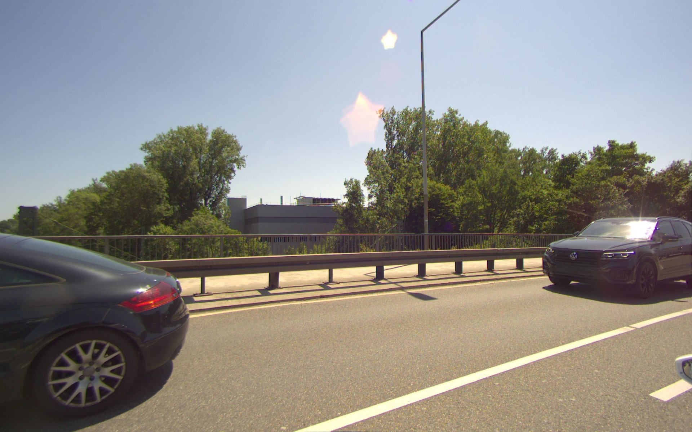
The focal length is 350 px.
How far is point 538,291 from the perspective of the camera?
761 cm

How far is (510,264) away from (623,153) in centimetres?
2645

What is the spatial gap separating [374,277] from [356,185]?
3631cm

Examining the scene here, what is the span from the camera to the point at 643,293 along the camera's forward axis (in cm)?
756

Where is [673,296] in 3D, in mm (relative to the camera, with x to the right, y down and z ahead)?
(6586, 1527, 7203)

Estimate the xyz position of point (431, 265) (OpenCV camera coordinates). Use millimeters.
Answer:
(2495, 1368, 10661)

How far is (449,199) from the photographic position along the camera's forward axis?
55.4 metres

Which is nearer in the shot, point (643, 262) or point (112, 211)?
point (643, 262)

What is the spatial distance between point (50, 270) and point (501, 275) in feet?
30.6

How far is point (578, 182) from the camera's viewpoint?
27674 mm

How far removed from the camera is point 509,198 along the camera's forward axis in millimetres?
42785

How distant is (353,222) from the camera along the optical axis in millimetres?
46975

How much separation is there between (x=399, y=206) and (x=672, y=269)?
126 feet

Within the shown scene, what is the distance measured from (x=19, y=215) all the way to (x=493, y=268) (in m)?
13.4

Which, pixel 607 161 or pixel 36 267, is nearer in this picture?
pixel 36 267

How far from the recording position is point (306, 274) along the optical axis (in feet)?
29.1

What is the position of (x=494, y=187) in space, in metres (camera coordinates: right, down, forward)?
(17.56, -3.67, 42.72)

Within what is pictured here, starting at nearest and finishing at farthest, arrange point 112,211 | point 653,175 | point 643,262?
point 643,262
point 653,175
point 112,211

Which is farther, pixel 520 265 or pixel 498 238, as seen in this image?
pixel 498 238

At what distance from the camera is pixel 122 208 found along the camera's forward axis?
244 ft

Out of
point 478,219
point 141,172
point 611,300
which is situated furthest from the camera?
point 141,172

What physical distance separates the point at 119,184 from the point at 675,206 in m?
89.7

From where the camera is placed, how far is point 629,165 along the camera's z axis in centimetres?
3092
